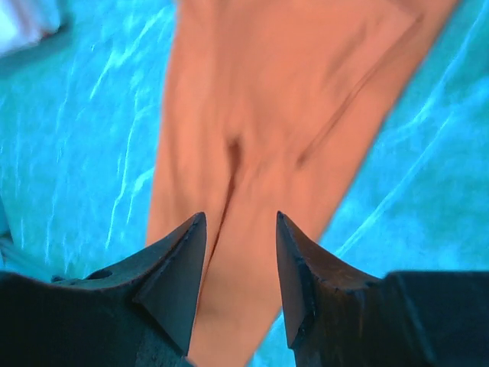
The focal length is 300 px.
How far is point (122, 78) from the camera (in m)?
0.36
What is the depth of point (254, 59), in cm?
28.0
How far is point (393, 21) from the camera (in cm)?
22.3
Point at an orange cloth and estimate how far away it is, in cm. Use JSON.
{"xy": [284, 87], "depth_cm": 27.5}
